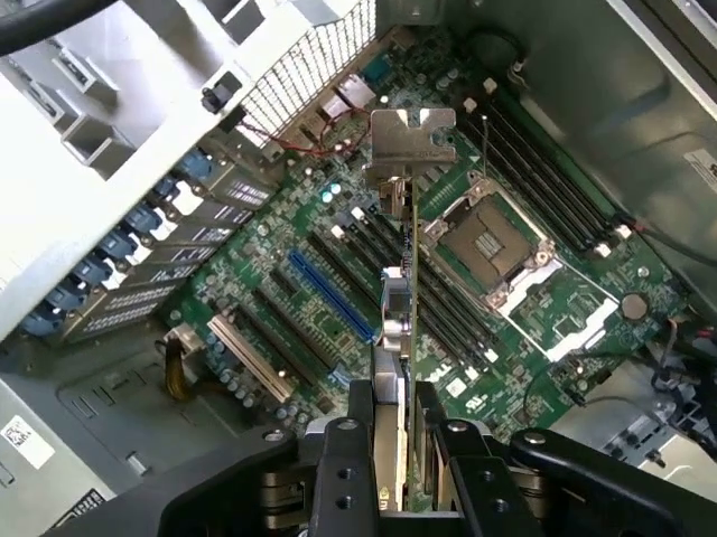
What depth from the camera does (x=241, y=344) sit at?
0.34 metres

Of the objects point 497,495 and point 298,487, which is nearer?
point 497,495

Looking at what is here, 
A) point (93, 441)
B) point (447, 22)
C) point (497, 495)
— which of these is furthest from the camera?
point (447, 22)

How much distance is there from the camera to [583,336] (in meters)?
0.29

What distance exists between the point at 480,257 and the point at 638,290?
0.412 feet

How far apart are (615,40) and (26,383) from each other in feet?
1.09

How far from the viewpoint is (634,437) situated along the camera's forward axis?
35.6cm

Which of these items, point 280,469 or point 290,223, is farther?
point 290,223

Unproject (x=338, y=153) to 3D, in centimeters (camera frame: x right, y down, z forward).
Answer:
(-1.5, -9.3, 34.1)

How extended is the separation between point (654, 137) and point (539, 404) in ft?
0.69

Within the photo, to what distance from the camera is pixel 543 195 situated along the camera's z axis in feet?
1.10

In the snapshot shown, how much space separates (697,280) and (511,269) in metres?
0.13

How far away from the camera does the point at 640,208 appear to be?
313 mm

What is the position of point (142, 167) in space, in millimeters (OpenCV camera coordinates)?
(-97, -48, 197)

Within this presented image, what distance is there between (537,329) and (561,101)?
6.60 inches

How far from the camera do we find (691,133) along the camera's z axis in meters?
0.22

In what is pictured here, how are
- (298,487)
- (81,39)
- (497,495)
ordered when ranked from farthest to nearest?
(81,39) > (298,487) > (497,495)

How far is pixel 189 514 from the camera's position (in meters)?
0.08

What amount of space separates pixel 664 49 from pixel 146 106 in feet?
1.16

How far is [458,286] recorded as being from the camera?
0.34 m

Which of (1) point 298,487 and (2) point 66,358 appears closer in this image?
(1) point 298,487

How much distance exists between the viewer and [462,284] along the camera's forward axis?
0.34m

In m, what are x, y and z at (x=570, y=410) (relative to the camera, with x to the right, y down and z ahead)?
(0.176, 0.113, 0.361)
